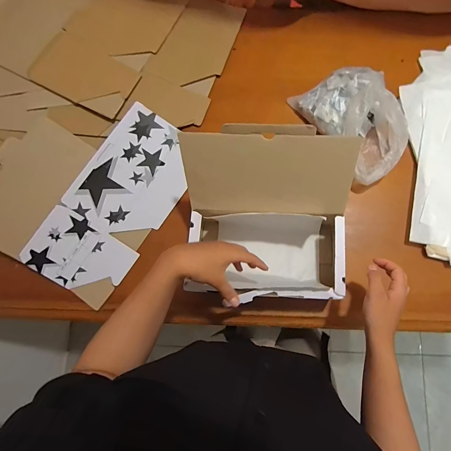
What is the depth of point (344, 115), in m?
0.53
